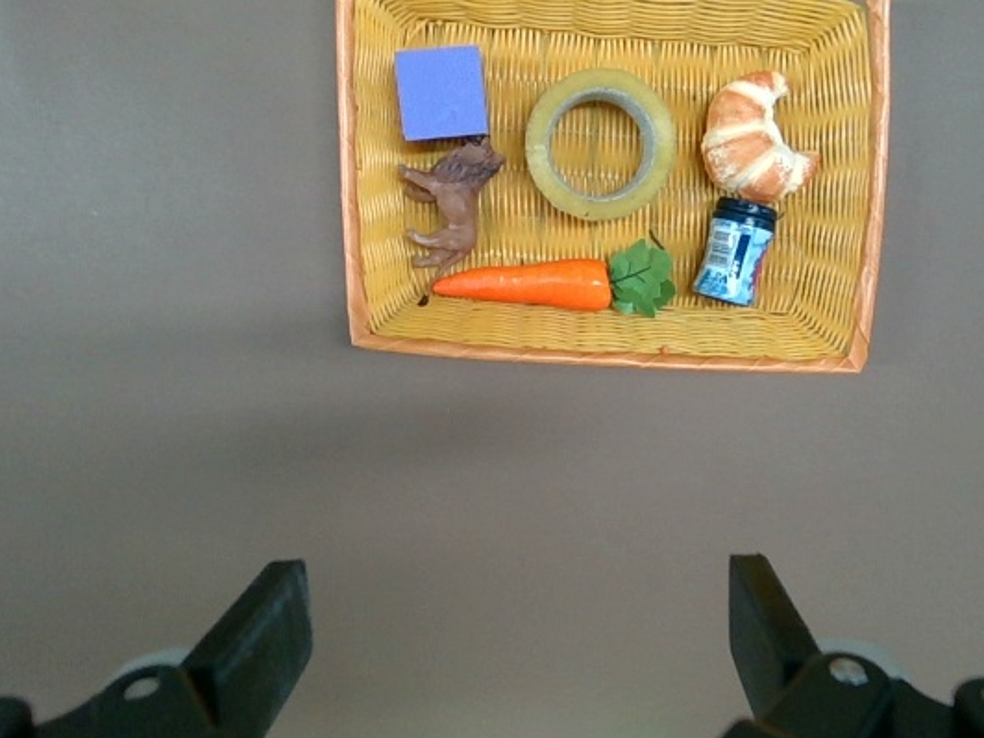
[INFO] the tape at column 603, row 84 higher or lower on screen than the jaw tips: Higher.
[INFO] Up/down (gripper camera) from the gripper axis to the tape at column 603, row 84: Up.
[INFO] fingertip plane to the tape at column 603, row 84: 388mm.
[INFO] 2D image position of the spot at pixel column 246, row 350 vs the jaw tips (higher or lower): Higher.
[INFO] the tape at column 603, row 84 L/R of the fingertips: Right.
